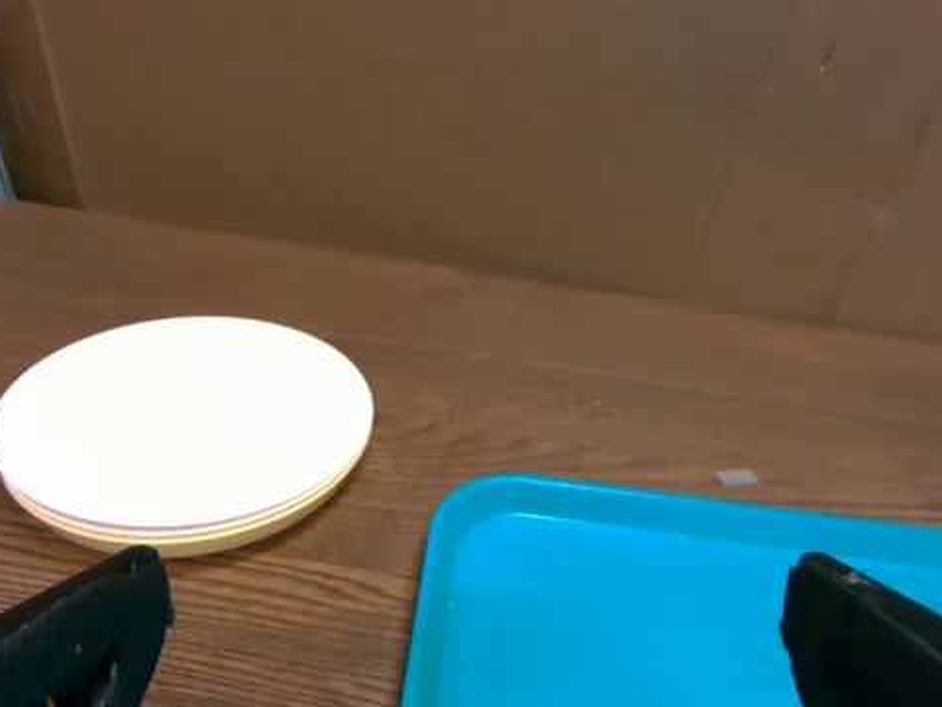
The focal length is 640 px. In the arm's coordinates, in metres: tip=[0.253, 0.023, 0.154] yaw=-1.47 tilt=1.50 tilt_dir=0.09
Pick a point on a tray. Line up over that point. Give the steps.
Tray: at (603, 588)
Going straight down, the gripper lands: below the image
Error right in the image ≈ 0.085 m
Error up in the image ≈ 0.144 m
Image right, in the arm's axes = (cos(yaw), sin(yaw)) = (cos(-1.47), sin(-1.47)) = (0.101, -0.995)
Image up, in the arm's axes = (-sin(yaw), cos(yaw)) = (0.995, 0.101)
Move = error right × image right + error up × image up = 0.085 × (0.101, -0.995) + 0.144 × (0.995, 0.101) = (0.152, -0.070) m
Goal = tip + move = (0.253, 0.023) + (0.152, -0.070) = (0.405, -0.047) m
Length of the move = √(0.152² + (-0.070)²) = 0.167 m
Lined up before the move (within 0.02 m)? 0.167 ≥ 0.02, so no
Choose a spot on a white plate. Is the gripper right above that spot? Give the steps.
White plate: at (189, 419)
Going straight down, the gripper lands: below the image
Error right in the image ≈ -0.145 m
Error up in the image ≈ 0.234 m
Image right, in the arm's axes = (cos(yaw), sin(yaw)) = (cos(-1.47), sin(-1.47)) = (0.101, -0.995)
Image up, in the arm's axes = (-sin(yaw), cos(yaw)) = (0.995, 0.101)
Move = error right × image right + error up × image up = -0.145 × (0.101, -0.995) + 0.234 × (0.995, 0.101) = (0.218, 0.168) m
Goal = tip + move = (0.253, 0.023) + (0.218, 0.168) = (0.471, 0.191) m
Length of the move = √(0.218² + 0.168²) = 0.275 m
Lined up (within 0.02 m)? 0.275 ≥ 0.02, so no
